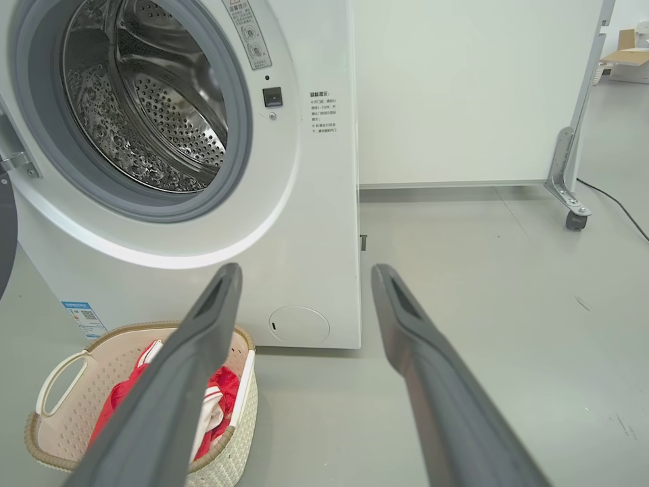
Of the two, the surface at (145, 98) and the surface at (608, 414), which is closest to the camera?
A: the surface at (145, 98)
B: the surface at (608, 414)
B
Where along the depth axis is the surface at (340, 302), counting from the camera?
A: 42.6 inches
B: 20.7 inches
B
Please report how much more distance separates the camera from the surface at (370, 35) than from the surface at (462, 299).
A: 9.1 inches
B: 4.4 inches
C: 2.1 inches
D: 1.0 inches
B
